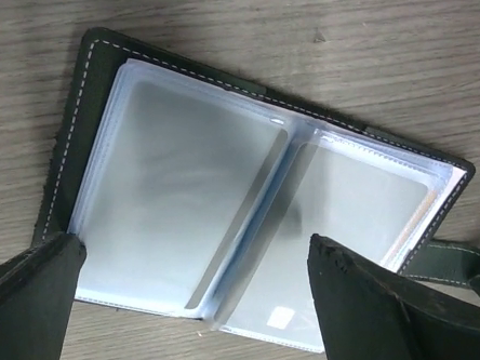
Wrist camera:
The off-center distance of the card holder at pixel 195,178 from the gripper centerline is 0.1 cm right.
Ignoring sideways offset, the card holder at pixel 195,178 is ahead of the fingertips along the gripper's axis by 1.6 cm.
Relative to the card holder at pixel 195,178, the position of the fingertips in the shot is lower.
